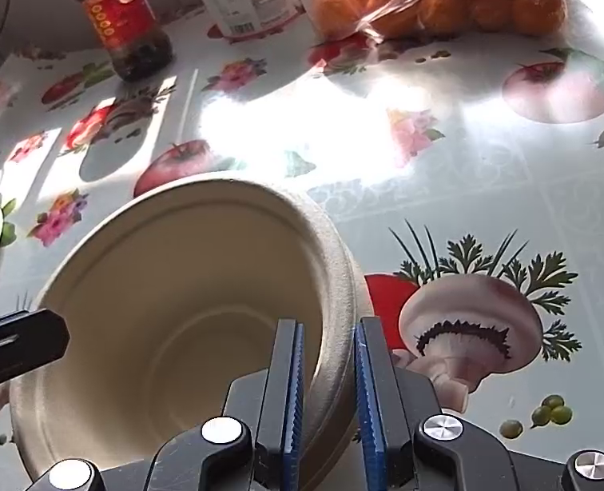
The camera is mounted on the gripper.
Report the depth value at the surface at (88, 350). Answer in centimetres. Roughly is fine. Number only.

18

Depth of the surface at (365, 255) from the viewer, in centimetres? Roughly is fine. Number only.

23

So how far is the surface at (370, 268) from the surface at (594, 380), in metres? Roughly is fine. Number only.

0.11

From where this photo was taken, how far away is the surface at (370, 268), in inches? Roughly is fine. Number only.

9

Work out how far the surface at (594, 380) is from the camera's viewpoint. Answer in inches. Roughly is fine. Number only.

6

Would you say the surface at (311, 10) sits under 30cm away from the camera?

no

